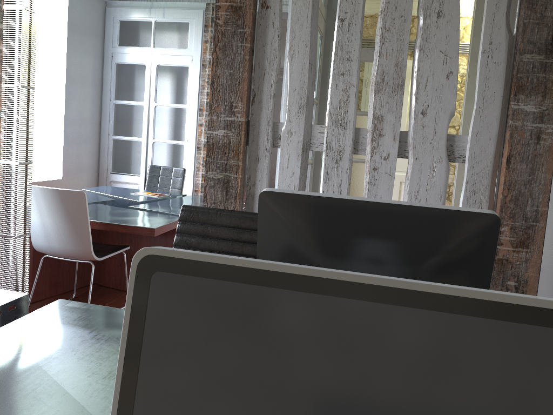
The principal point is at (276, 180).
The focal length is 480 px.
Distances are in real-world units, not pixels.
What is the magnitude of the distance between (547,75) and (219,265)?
1.89 metres

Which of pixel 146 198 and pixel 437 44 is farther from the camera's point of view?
pixel 146 198

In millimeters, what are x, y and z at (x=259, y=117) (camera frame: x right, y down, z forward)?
(-78, -288, 2181)

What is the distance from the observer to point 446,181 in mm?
2032

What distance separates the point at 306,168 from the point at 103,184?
4382mm

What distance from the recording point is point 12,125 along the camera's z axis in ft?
8.17

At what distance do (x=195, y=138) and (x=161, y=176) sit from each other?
721mm

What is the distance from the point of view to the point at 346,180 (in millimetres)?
2122

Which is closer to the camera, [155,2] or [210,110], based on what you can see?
[210,110]

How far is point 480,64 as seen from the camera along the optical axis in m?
1.97

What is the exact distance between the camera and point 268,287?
0.42 meters

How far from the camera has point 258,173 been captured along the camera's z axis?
2201mm

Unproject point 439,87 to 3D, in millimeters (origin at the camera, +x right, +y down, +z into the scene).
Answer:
(684, -392, 2009)

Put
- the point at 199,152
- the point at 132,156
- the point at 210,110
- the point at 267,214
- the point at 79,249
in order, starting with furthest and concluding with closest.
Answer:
the point at 132,156, the point at 199,152, the point at 79,249, the point at 210,110, the point at 267,214

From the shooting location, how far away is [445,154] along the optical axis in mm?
2024

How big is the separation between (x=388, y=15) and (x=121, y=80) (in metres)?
4.84

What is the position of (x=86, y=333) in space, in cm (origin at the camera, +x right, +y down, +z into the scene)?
(-54, 43, 136)

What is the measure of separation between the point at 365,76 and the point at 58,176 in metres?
3.47

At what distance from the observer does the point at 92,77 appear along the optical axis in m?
5.63

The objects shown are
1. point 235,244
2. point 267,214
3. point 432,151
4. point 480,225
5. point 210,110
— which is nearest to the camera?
point 480,225

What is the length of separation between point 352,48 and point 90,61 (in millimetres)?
4380

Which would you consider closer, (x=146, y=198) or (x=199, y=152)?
(x=146, y=198)

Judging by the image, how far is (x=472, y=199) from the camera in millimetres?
2014
